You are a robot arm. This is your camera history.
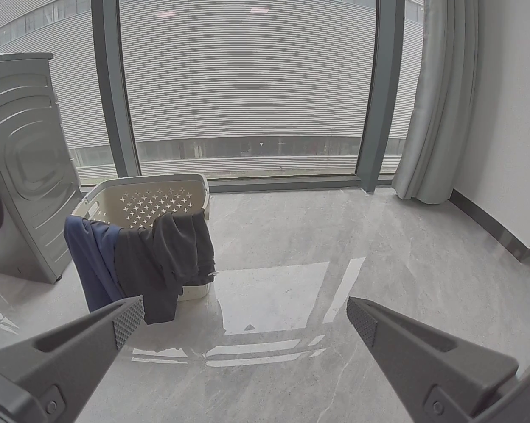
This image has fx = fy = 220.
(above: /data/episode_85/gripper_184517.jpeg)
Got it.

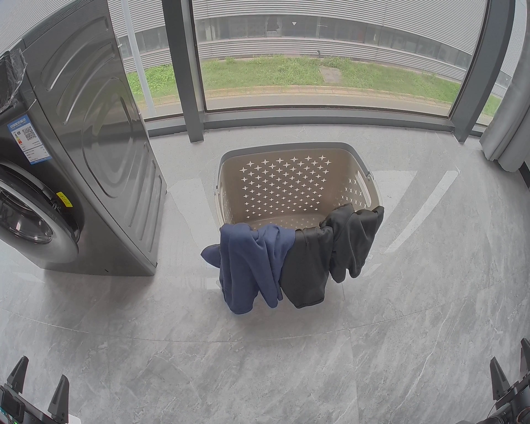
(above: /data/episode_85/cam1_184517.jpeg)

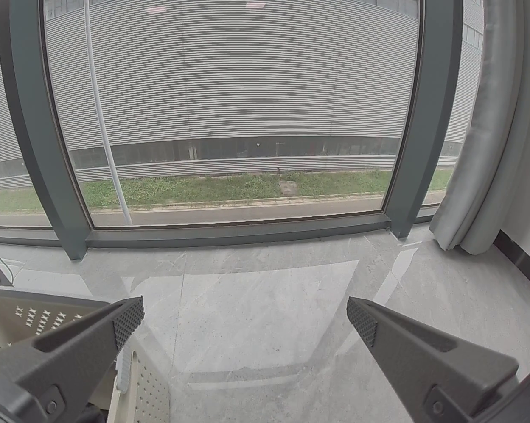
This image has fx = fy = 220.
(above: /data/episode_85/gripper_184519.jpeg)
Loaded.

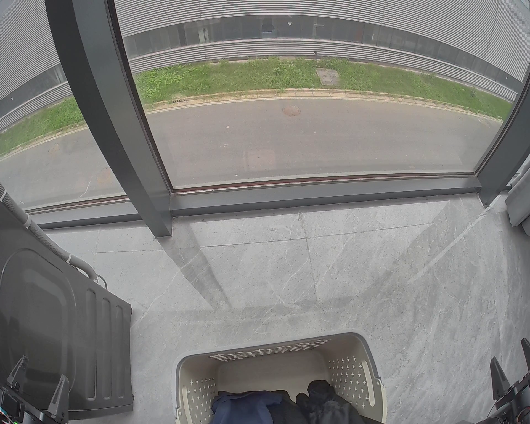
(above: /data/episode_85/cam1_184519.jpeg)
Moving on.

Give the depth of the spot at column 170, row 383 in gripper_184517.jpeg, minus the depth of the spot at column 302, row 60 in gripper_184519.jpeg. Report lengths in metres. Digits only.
-0.183
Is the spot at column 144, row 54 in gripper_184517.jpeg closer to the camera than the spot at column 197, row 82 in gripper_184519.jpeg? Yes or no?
No.
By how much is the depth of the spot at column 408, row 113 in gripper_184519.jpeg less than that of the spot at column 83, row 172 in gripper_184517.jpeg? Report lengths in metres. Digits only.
0.311
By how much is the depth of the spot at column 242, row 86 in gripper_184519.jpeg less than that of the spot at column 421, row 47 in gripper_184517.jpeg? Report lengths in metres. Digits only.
0.330
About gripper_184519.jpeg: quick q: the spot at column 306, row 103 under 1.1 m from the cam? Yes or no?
Yes.
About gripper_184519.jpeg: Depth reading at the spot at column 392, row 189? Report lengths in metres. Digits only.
1.020
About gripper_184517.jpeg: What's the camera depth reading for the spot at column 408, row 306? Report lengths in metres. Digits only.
0.705
